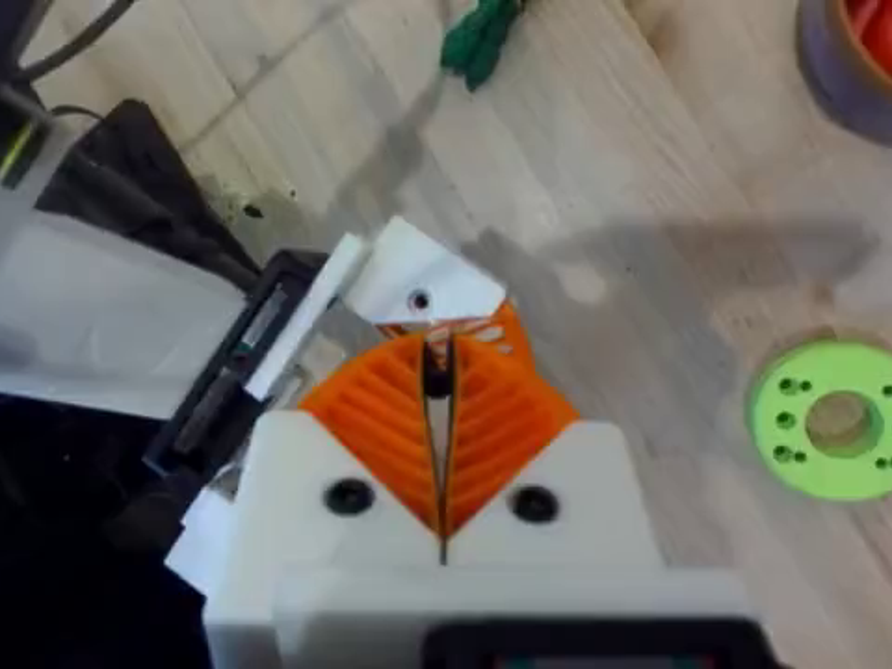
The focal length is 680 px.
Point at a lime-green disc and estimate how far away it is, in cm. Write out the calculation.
Position in the image: (848, 471)
Edge pixels: (842, 342), (842, 498)
Size in the image = 498 - 342 = 156 px
Physical size: about 8.7 cm
Depth = focal length * physical size / size in the image = 680 * 8.7 / 156 = 37.9 cm
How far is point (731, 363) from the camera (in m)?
0.397
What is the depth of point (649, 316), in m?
0.405
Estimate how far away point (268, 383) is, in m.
0.251
